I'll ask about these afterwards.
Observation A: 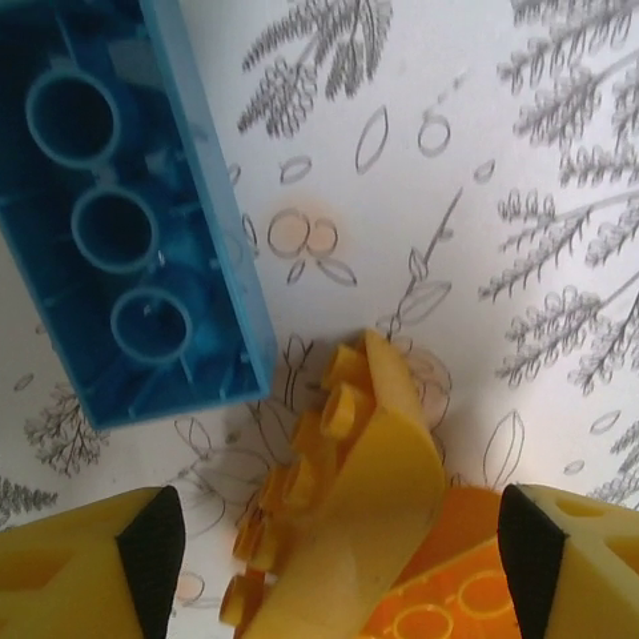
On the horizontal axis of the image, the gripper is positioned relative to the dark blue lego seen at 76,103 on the right.
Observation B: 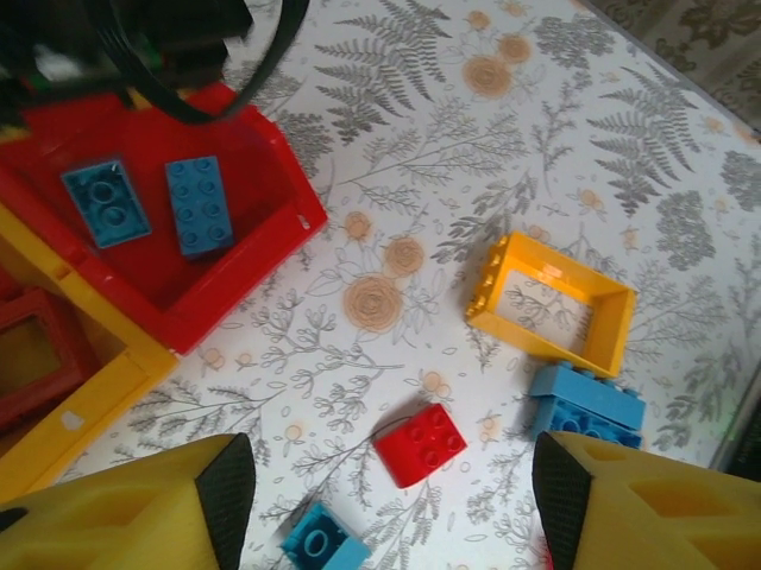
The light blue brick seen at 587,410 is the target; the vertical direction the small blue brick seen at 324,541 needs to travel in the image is up.
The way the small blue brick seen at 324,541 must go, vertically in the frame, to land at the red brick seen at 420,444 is up.
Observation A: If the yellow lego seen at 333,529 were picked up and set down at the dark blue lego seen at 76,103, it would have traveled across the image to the left.
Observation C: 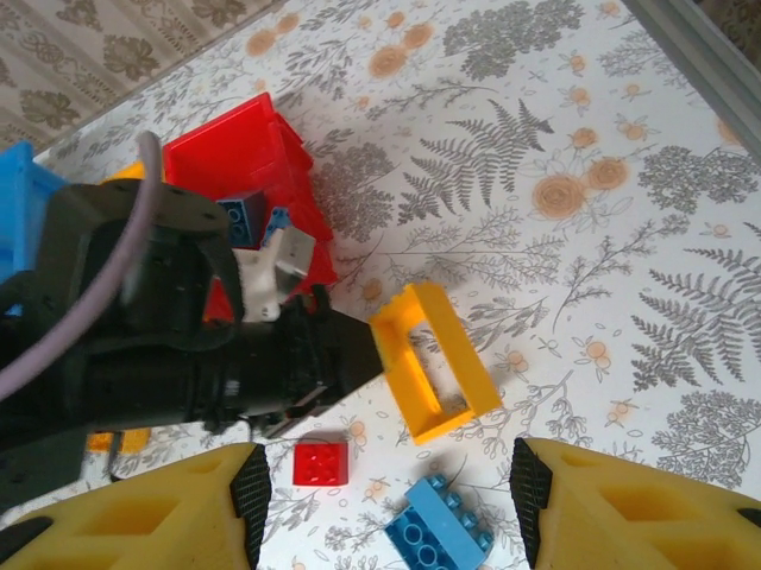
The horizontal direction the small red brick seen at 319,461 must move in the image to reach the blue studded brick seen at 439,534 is right.
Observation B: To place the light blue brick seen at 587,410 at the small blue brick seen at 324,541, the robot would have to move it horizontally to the left in the image.
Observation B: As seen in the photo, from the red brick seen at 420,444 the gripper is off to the left.
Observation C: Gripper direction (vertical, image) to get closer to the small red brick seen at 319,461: down.
